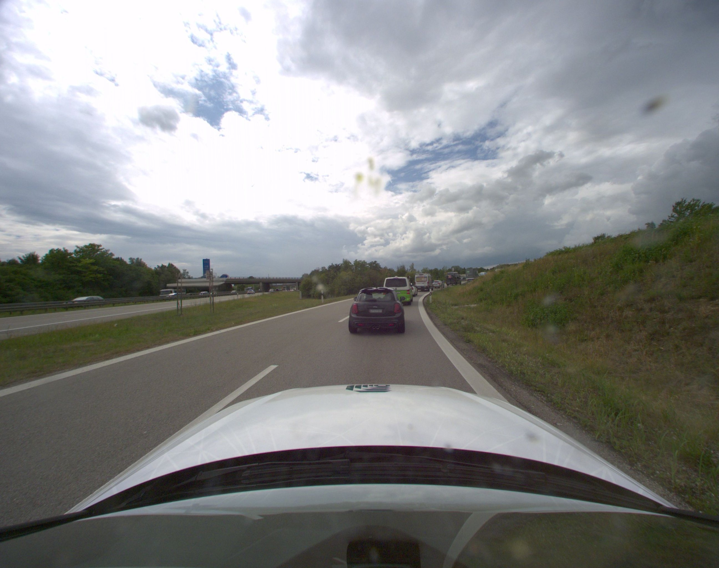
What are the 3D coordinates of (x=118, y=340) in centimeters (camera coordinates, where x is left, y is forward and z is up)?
(761, 833, -177)

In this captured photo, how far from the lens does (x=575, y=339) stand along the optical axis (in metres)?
7.32

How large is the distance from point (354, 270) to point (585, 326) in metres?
54.1

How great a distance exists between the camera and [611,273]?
373 inches

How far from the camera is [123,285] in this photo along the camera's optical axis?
61.2 m

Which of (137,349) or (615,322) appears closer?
(137,349)

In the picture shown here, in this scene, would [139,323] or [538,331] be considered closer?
[538,331]

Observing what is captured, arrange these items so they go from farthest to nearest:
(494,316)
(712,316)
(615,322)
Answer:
(494,316) > (615,322) > (712,316)

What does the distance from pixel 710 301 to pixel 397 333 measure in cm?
687

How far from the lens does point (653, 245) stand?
27.8 feet

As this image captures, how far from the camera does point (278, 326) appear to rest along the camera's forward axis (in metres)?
10.0

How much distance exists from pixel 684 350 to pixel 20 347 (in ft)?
52.1

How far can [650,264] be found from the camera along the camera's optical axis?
7.84 meters

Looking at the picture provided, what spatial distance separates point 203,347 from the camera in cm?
654

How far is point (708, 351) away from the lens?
478cm

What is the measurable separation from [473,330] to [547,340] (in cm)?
201

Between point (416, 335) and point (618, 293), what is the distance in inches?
242

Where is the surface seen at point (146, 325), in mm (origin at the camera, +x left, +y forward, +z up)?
(10309, 12732, -2000)

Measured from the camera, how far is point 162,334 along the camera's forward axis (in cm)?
937

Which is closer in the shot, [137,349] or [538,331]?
[137,349]

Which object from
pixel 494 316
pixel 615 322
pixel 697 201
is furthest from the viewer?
pixel 697 201

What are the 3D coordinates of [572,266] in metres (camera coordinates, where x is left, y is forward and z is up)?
(-8.90, 11.54, 0.69)

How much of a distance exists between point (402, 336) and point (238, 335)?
5006mm
